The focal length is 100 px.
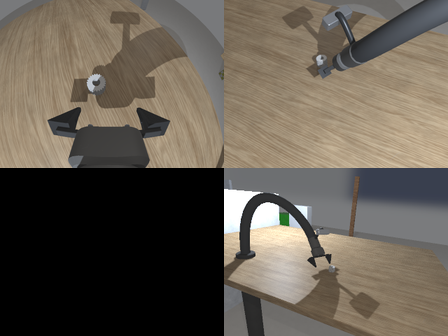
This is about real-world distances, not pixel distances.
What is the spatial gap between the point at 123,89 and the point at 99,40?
0.127 m

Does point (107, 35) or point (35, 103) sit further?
point (107, 35)

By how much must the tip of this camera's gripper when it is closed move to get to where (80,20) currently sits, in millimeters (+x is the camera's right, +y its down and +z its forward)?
(-90, -226, 108)

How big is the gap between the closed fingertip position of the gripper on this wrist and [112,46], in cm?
14.0

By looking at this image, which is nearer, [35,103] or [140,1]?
[35,103]

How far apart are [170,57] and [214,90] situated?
1721 millimetres

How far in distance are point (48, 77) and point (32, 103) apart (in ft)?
0.203

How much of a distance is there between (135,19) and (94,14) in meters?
0.132

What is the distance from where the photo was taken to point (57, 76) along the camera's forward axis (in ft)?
0.568

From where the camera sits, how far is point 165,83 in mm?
188

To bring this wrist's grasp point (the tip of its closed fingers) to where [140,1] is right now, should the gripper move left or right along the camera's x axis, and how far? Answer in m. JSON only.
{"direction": "right", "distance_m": 0.730}

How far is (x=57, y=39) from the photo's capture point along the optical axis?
0.694 ft

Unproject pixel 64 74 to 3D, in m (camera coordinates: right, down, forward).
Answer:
(-0.091, -0.019, 0.177)

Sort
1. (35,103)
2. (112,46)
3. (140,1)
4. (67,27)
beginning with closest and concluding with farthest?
(35,103) < (112,46) < (67,27) < (140,1)

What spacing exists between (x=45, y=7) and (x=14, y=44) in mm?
242

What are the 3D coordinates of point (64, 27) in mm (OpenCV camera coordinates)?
(-136, -161, 232)

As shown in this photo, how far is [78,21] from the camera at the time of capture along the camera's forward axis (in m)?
0.246

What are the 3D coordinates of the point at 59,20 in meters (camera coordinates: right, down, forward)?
(-0.166, -0.201, 0.246)

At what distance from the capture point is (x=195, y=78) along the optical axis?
203 millimetres

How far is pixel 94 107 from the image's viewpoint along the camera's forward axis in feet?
0.519

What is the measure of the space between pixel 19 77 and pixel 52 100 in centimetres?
11.8

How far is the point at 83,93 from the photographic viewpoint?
0.166 metres

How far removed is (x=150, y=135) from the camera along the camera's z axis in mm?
93

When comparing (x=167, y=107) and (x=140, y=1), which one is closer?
(x=167, y=107)

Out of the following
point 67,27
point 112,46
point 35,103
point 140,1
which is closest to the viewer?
point 35,103

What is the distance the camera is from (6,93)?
14.4 cm
